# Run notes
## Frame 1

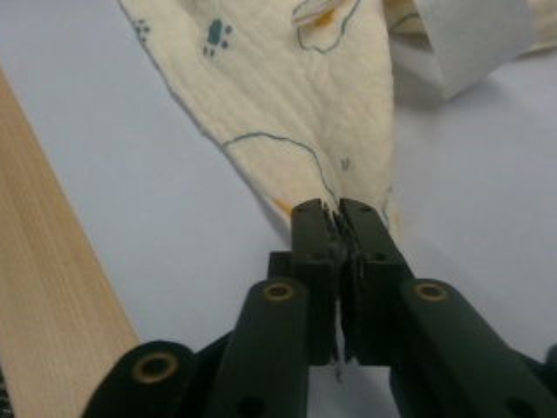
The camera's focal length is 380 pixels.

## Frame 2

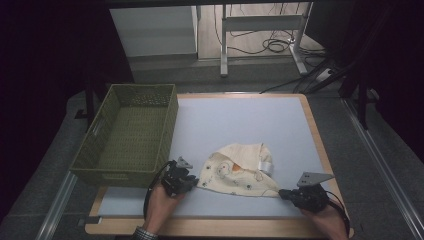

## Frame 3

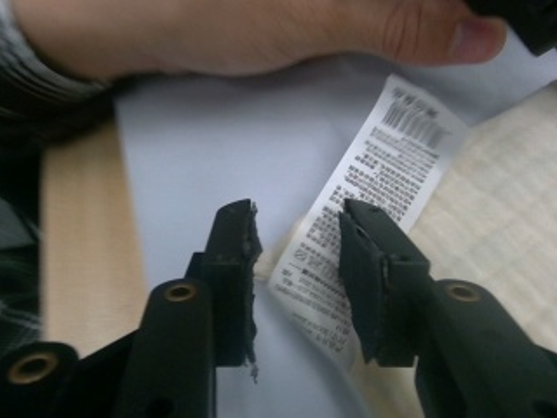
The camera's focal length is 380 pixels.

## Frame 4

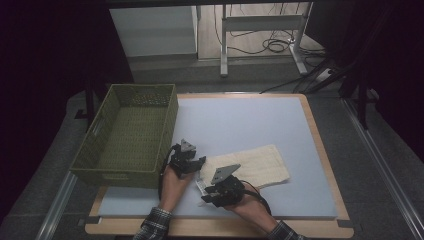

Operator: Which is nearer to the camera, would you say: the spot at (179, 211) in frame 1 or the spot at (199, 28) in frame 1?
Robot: spot at (179, 211) in frame 1
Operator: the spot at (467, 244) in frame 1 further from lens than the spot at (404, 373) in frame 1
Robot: yep
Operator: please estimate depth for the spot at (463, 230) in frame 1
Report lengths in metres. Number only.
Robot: 0.139
